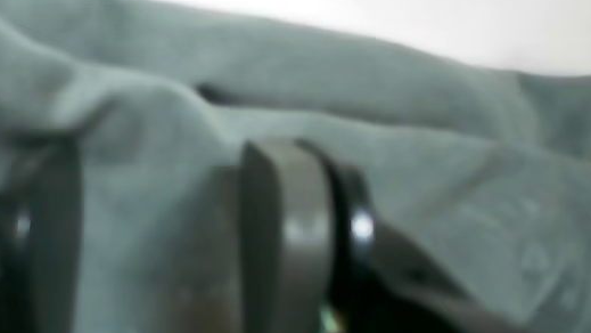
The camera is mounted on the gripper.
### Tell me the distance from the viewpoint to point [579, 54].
310 mm

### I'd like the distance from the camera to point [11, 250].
84 mm

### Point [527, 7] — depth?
275 mm

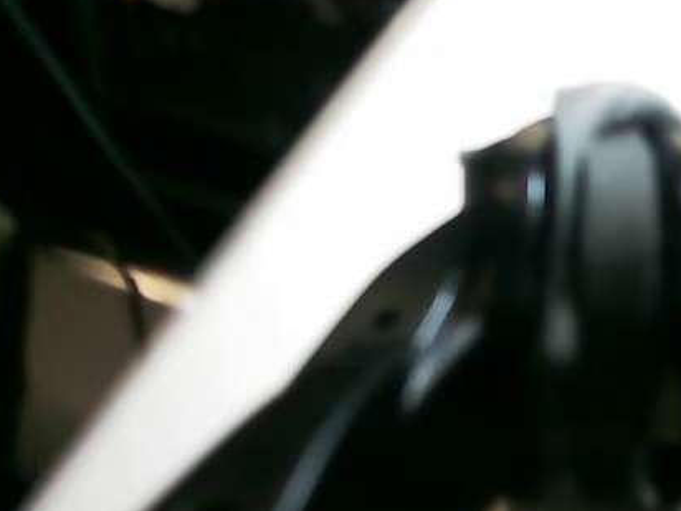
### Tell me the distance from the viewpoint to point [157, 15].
1050 mm

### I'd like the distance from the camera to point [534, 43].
588 mm

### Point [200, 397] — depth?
430 mm

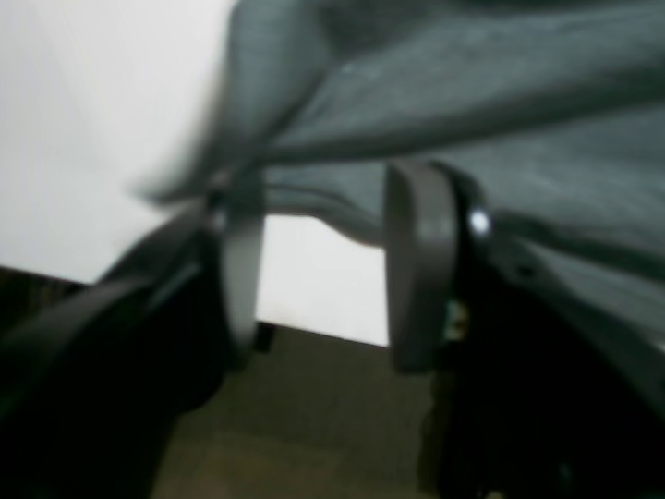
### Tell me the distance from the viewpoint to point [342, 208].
183 mm

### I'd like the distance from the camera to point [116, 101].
184 mm

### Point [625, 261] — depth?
177 mm

